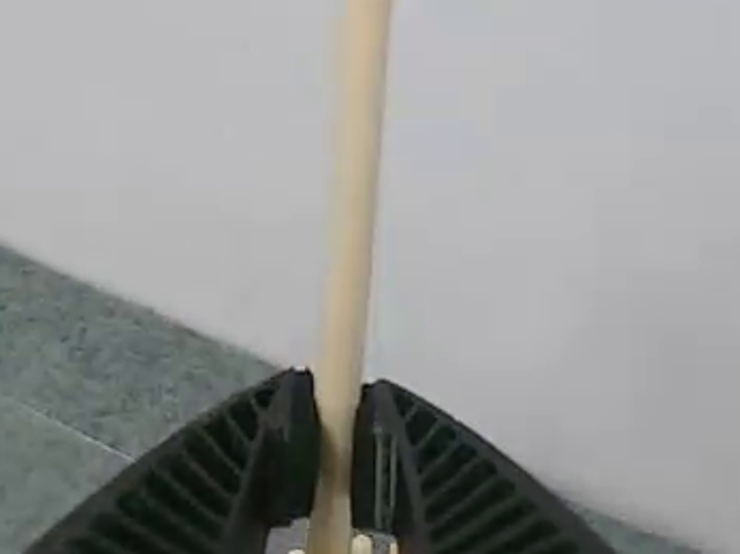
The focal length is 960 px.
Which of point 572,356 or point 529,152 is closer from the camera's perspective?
point 529,152

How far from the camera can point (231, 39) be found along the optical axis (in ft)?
1.42

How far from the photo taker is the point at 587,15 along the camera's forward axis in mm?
373

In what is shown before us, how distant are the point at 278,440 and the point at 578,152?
319 mm

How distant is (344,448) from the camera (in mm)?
130

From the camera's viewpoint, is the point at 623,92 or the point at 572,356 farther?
the point at 572,356

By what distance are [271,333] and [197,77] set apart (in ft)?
0.50

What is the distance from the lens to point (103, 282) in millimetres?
551

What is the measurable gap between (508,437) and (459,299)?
0.311 feet

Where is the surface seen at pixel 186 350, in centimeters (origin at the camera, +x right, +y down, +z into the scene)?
(-9.8, 3.9, 52.3)

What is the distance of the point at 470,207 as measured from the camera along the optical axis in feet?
1.46

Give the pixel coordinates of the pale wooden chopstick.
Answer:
[367,33]

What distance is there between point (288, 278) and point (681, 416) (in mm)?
212

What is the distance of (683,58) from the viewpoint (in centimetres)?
37.1

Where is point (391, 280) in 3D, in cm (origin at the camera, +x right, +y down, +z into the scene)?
(1.1, 0.2, 48.8)

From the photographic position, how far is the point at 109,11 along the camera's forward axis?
445 mm

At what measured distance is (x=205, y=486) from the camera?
0.340ft

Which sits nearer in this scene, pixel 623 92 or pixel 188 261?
pixel 623 92
